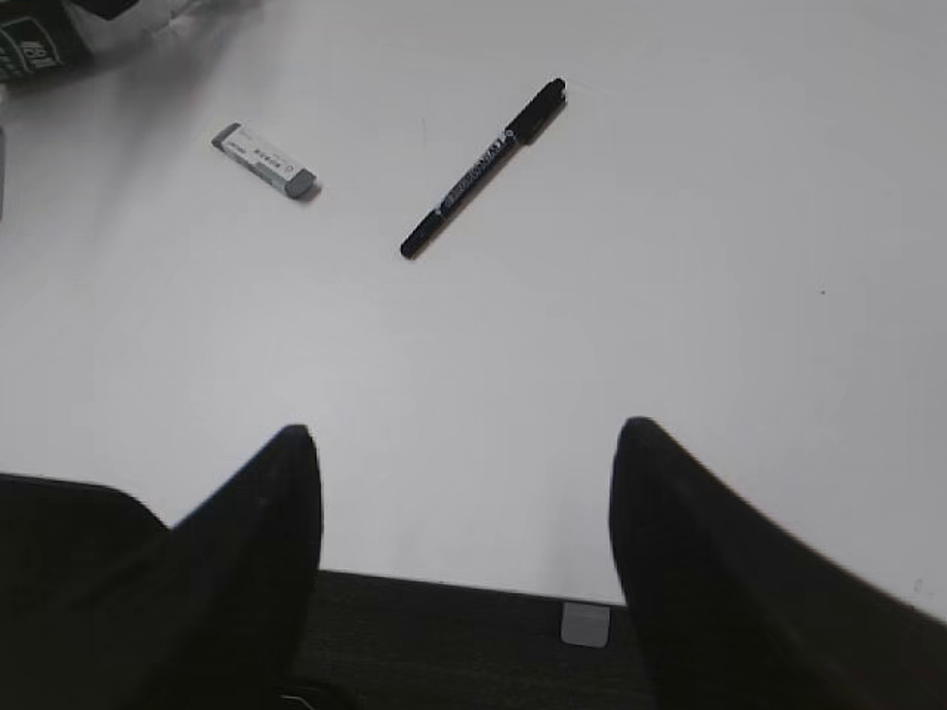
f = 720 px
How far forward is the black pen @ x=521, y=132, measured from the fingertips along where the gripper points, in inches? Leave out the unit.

11.7

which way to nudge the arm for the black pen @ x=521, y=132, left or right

right

